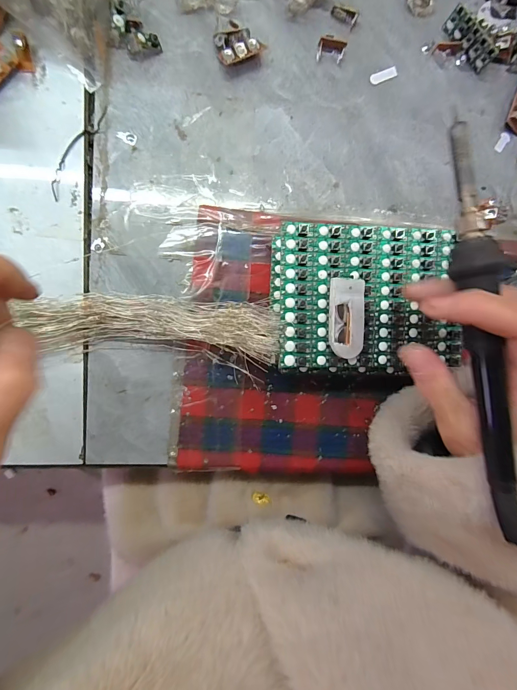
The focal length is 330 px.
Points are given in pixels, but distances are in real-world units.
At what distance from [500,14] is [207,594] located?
1.549 ft

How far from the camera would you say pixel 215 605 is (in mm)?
176

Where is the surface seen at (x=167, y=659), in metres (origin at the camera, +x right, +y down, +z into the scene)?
(-0.043, 0.147, 0.152)

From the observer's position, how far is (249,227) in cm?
25.1

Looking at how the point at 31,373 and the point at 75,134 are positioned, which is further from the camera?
the point at 75,134

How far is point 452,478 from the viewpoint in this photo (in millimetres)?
174

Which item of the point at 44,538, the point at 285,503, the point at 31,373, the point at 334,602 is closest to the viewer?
the point at 31,373

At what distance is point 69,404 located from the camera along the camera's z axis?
0.814ft

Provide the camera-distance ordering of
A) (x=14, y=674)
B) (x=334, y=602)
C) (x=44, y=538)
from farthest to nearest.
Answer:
(x=44, y=538), (x=14, y=674), (x=334, y=602)

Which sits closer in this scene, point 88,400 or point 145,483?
point 88,400

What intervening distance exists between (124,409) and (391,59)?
0.35 meters

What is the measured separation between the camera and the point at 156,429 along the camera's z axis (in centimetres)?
25.7

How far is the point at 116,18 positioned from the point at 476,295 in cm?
29.1

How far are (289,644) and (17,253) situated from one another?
0.29 m

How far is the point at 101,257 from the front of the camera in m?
0.24

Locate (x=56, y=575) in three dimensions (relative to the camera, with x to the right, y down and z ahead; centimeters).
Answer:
(-64.1, 73.2, 104.0)

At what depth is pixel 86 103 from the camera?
9.22 inches

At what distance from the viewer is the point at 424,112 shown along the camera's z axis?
266mm

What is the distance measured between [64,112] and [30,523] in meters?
1.21

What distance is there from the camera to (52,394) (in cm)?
24.6

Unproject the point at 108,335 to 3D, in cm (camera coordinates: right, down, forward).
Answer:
(-11.1, -0.7, 24.1)

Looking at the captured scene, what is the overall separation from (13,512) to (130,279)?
3.721 feet

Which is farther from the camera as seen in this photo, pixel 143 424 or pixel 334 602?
pixel 143 424
